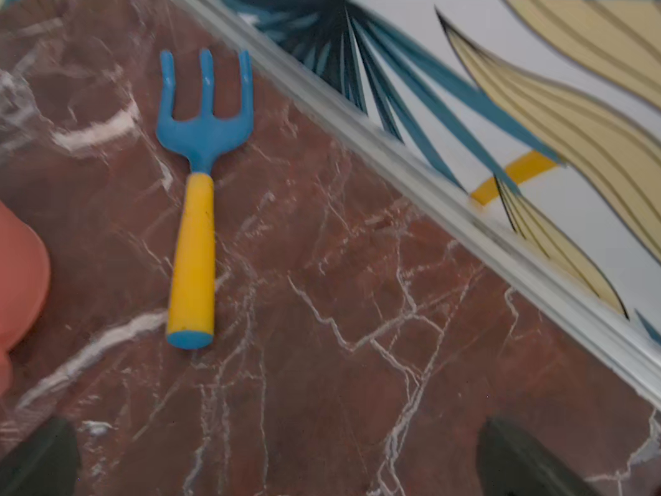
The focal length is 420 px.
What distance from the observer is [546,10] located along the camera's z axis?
0.227 metres

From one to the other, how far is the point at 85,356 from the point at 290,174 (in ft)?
0.550

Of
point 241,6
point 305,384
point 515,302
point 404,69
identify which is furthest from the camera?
point 241,6

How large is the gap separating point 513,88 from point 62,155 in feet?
1.023

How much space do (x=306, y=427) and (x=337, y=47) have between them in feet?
0.924

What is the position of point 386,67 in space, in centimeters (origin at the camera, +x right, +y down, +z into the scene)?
(4.4, -13.6, 33.4)

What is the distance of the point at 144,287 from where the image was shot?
25.1 centimetres

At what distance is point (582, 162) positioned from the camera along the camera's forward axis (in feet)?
0.897

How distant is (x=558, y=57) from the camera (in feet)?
0.784

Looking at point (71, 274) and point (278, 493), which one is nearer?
point (278, 493)

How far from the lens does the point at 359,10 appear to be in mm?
314

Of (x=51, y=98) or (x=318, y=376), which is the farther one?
(x=51, y=98)

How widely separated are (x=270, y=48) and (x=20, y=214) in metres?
0.276

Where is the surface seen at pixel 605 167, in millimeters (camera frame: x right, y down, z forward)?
(158, -46, 266)

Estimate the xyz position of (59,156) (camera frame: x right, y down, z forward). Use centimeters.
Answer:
(-20.0, -6.3, 28.1)

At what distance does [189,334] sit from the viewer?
22.2 cm

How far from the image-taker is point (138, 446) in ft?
0.714

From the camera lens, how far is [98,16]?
0.346m

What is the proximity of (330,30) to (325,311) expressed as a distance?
9.05 inches

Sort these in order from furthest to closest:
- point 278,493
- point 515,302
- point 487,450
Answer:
point 515,302 > point 278,493 > point 487,450

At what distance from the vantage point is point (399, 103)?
1.144 feet

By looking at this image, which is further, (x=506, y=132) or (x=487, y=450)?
(x=506, y=132)

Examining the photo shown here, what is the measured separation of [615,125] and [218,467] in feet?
0.883
